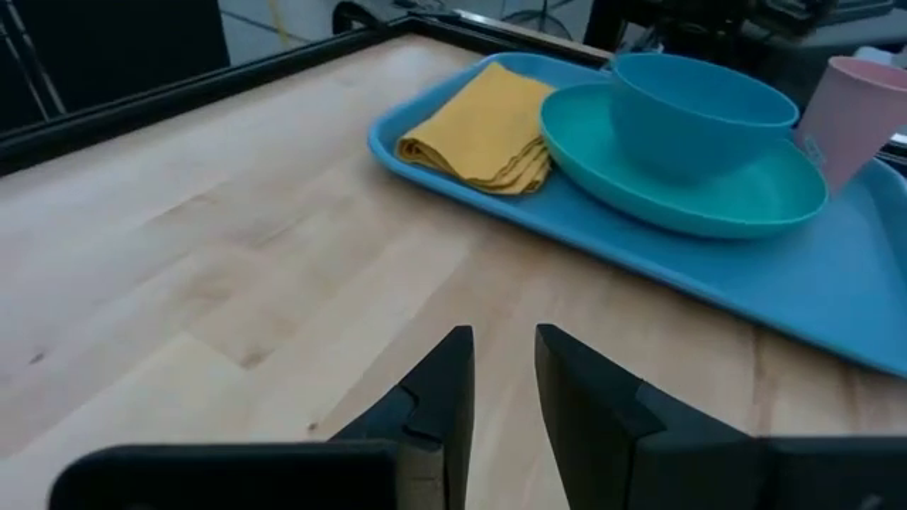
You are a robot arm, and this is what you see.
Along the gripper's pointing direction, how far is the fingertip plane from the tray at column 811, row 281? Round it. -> 22cm
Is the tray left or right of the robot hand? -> right
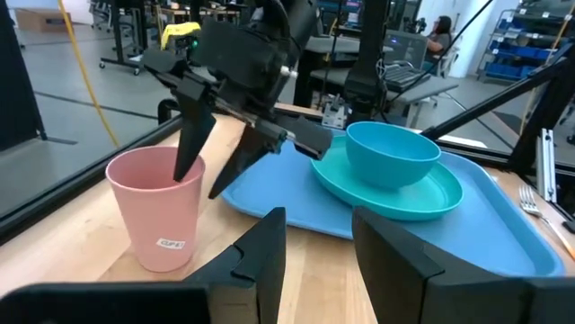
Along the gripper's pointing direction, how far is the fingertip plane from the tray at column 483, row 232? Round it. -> 27cm
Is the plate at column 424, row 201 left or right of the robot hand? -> right
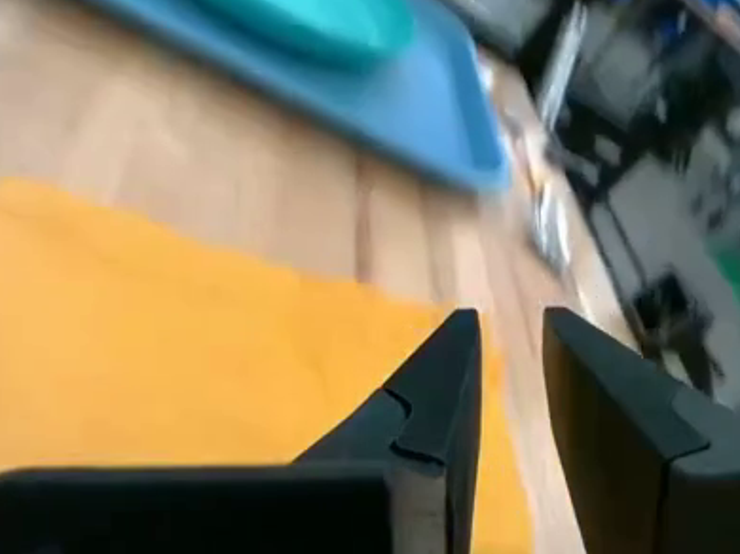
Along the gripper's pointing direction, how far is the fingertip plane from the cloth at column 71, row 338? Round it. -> 8cm
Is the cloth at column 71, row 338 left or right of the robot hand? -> left
